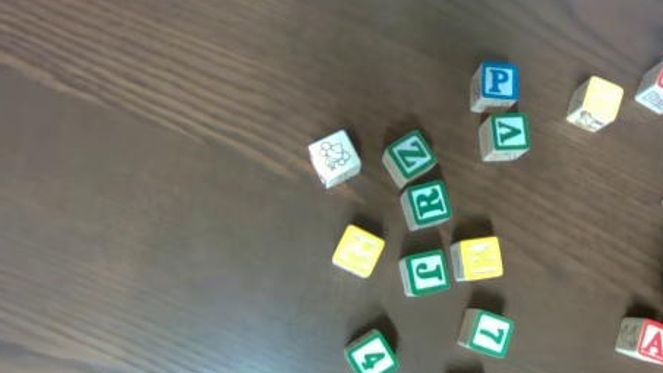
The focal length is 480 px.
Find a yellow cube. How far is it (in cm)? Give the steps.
Position in the image: (360, 246)
Edge pixels: (348, 271), (367, 233)
Span in the image = sqrt((367 - 348)**2 + (271 - 233)**2) = 42 px
Physical span ~ 3.1 cm
Distance from the camera = focal length * physical span / span in the image = 480 * 3.1 / 42 = 35.4 cm
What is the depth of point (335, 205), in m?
0.38
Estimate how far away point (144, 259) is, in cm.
36.1
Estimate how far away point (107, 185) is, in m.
0.36
